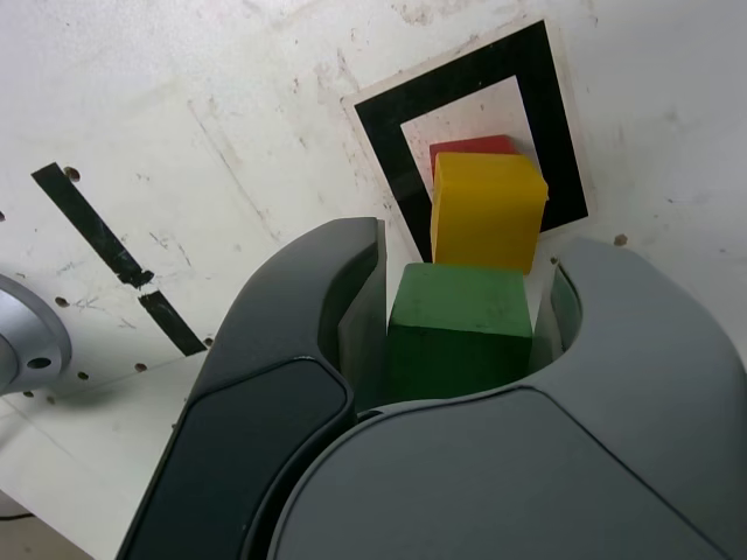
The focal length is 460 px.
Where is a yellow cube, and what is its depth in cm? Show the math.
Pixel: (488, 211)
Endpoints: (433, 208), (540, 215)
Apparent span = √((540 - 433)² + (215 - 208)²) = 107 px
Real span ≈ 4.2 cm
Depth = focal length · real span / apparent span = 460 · 4.2 / 107 = 18.1 cm
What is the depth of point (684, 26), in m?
0.209
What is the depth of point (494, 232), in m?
0.183
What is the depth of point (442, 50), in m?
0.221
